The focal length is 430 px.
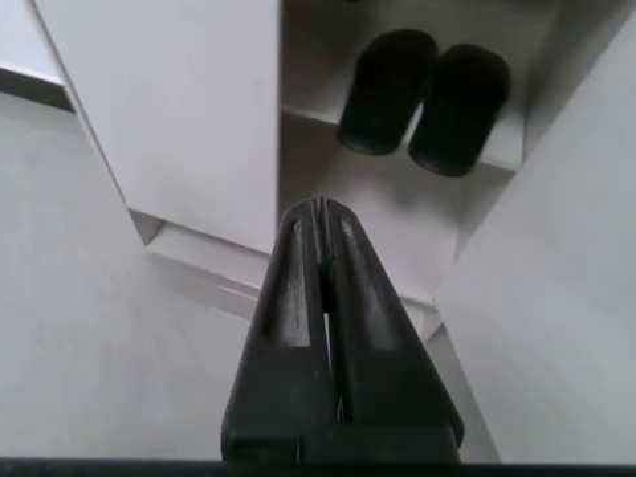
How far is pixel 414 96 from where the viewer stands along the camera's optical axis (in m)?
0.535

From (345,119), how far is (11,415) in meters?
0.741

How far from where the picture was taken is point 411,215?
0.735 meters

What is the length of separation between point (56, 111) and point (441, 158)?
3.182 ft

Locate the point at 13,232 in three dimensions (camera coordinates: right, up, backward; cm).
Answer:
(-65.1, 1.3, -86.7)

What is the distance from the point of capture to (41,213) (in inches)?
35.37

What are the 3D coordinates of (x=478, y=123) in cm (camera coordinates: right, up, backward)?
(17.9, 13.0, -49.7)

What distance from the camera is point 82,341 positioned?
2.487 ft

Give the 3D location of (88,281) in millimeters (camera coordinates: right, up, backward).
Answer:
(-456, -85, -817)

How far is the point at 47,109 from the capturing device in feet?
3.339

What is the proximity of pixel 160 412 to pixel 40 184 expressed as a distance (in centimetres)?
60.3

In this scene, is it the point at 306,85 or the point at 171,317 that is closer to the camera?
the point at 306,85

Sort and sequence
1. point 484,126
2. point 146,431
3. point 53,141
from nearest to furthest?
point 484,126, point 146,431, point 53,141

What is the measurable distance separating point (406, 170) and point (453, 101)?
273 mm

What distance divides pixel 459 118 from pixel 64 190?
854 mm

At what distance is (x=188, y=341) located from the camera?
0.770 m

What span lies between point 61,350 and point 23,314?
111 millimetres

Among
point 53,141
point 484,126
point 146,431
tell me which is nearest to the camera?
point 484,126

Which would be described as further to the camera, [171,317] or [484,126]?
[171,317]

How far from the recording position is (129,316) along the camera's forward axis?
2.575 feet

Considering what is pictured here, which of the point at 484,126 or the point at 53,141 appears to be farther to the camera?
the point at 53,141

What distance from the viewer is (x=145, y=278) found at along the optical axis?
32.08 inches

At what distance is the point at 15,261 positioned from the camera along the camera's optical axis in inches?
32.66
